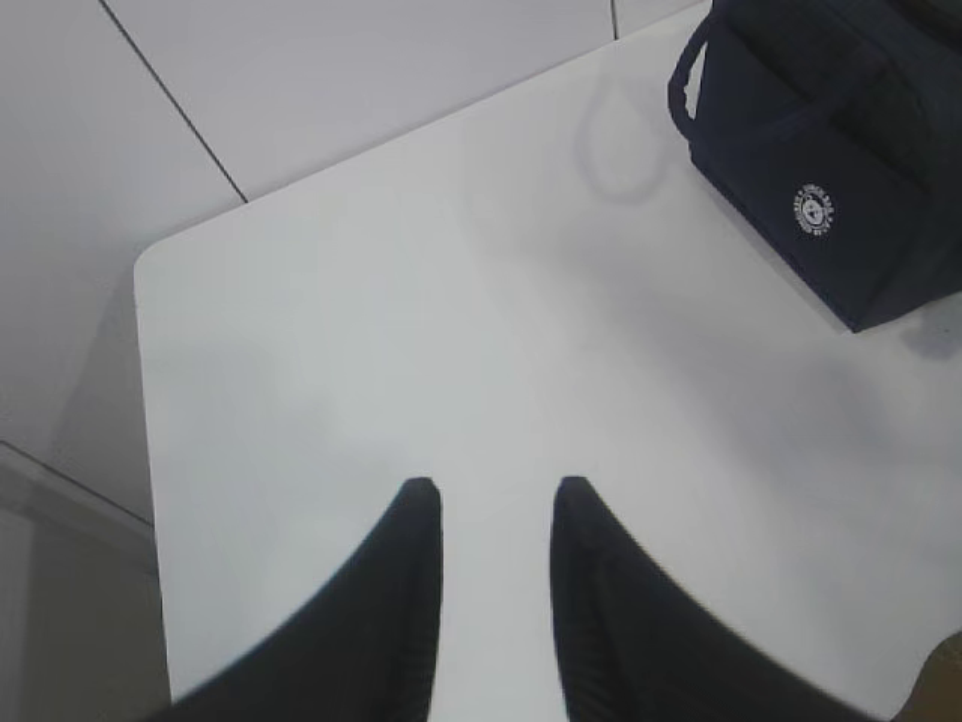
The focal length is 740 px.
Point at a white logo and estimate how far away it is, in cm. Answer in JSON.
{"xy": [813, 203], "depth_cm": 50.2}
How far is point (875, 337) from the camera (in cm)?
51.5
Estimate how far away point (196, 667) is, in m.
0.515
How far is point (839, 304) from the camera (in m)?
0.525
